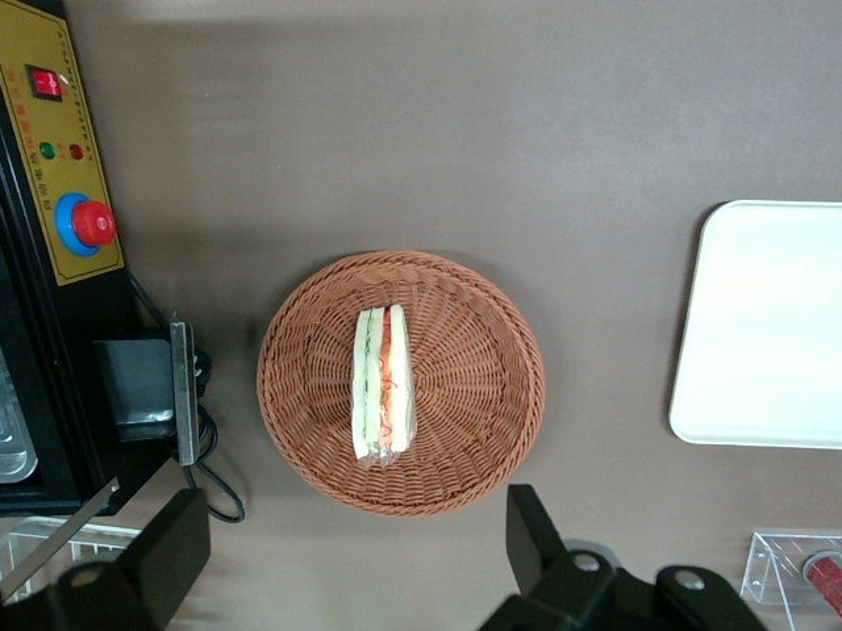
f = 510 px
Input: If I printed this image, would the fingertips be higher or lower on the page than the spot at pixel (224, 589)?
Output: higher
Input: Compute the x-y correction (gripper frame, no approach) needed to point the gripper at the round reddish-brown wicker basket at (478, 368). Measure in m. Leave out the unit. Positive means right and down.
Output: (0.072, 0.061)
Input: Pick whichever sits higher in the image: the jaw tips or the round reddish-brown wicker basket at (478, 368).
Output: the round reddish-brown wicker basket at (478, 368)
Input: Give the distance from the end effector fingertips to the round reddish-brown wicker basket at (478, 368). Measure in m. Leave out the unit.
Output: 0.391
